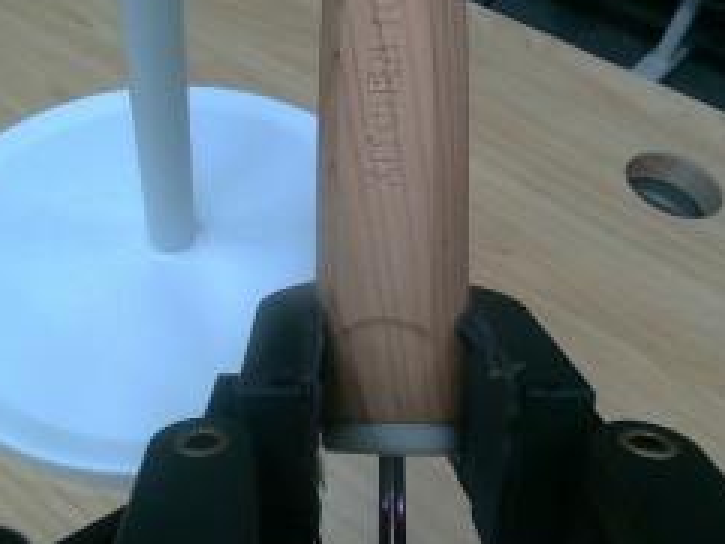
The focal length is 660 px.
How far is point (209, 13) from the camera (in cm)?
40.0
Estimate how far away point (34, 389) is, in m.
0.225
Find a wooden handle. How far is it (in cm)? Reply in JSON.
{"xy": [395, 49], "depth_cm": 9.4}
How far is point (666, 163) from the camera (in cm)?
35.2
